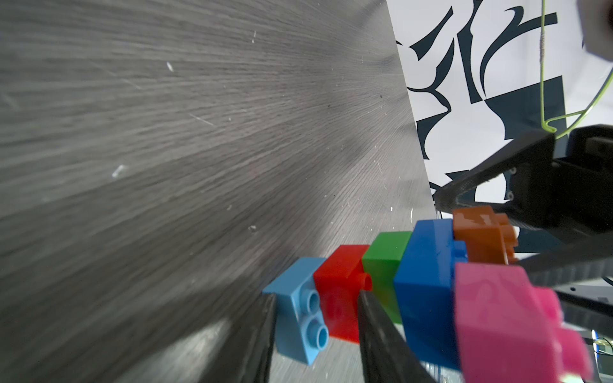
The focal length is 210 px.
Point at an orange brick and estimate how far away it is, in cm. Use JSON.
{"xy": [482, 228], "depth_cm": 9.8}
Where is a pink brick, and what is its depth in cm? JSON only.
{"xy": [516, 346], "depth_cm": 4.7}
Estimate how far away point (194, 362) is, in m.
0.070
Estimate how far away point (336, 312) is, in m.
0.089
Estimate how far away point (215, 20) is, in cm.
9.6
